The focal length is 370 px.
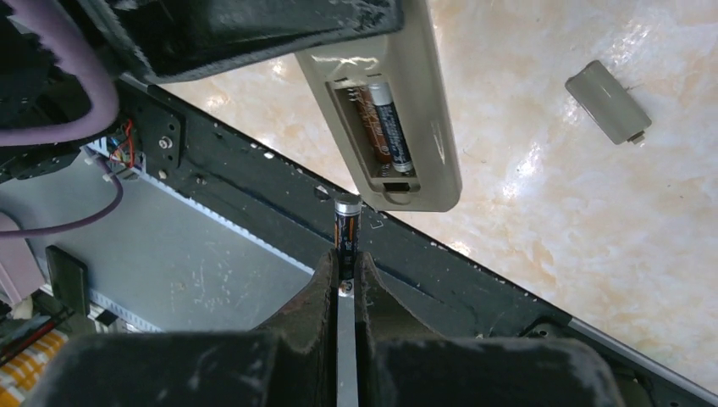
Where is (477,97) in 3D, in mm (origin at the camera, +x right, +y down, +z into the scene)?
(89, -81, 273)

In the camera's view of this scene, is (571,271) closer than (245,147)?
Yes

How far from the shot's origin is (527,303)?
358 millimetres

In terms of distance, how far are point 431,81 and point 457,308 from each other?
1.033 ft

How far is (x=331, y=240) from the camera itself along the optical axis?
395 mm

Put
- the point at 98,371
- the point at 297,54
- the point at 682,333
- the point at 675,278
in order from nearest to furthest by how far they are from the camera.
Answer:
the point at 98,371 → the point at 297,54 → the point at 675,278 → the point at 682,333

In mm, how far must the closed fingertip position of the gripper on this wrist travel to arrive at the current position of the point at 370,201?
34

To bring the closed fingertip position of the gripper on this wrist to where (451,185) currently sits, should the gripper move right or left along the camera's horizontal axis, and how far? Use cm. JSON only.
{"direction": "right", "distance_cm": 4.4}

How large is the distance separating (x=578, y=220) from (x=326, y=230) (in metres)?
0.236

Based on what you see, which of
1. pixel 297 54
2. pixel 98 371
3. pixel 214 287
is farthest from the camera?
pixel 214 287

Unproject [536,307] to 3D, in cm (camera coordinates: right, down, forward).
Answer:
(17.4, 9.9, 35.8)

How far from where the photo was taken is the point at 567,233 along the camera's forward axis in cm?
30.7

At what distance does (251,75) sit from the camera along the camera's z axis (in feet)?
1.073

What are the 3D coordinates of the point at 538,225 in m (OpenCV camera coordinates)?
(0.153, 0.016, 0.311)

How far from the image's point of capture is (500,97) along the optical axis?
0.268m

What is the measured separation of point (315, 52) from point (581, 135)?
0.743ft

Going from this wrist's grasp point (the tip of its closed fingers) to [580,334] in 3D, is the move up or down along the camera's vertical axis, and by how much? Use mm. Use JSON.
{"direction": "down", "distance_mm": 105}

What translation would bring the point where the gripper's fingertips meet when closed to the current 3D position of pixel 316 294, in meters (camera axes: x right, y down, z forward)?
(-0.007, 0.003, -0.053)

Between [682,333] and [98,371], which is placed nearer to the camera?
[98,371]

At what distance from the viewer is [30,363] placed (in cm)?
284.0

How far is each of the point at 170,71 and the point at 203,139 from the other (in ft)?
0.960

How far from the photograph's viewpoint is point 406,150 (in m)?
0.145

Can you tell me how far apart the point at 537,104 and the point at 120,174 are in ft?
1.549

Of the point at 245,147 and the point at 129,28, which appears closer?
the point at 129,28

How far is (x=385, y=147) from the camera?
0.486 ft

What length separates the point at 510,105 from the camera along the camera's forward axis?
269 mm
